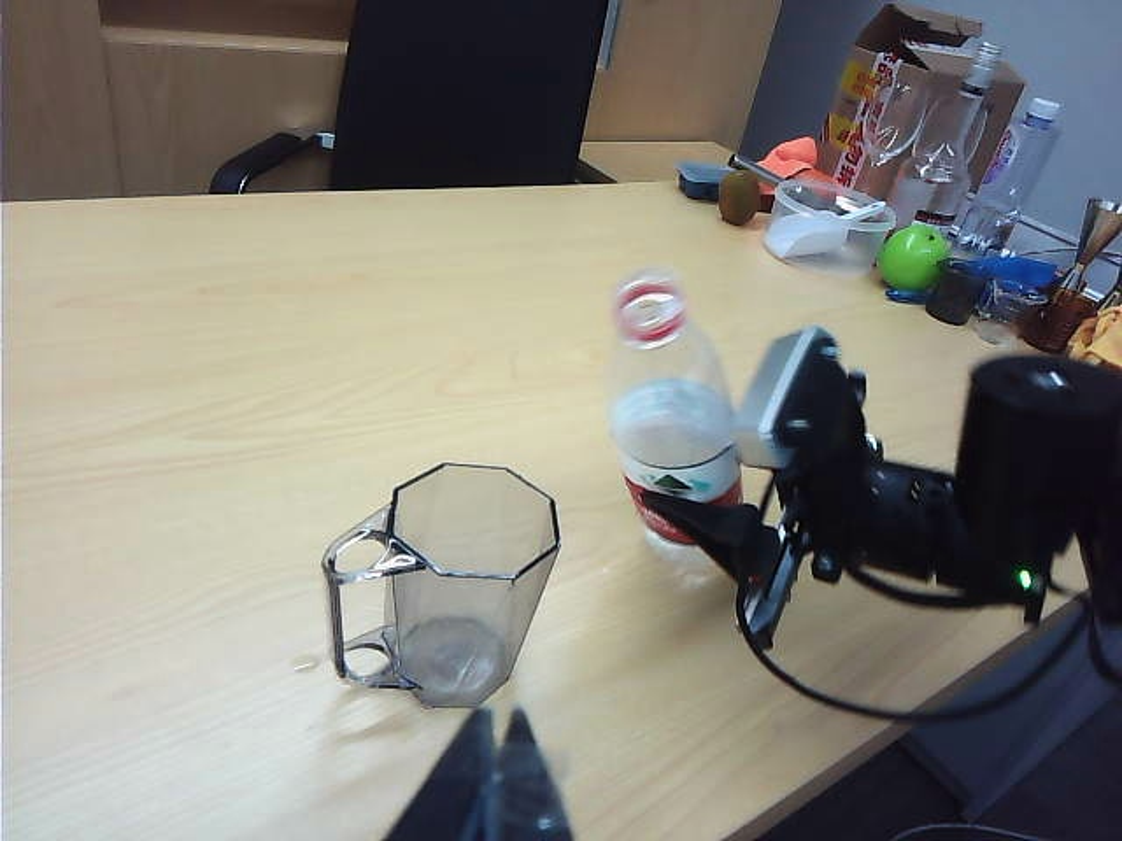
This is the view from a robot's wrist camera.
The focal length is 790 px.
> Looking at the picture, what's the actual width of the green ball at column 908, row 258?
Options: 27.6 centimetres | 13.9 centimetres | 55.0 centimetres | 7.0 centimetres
7.0 centimetres
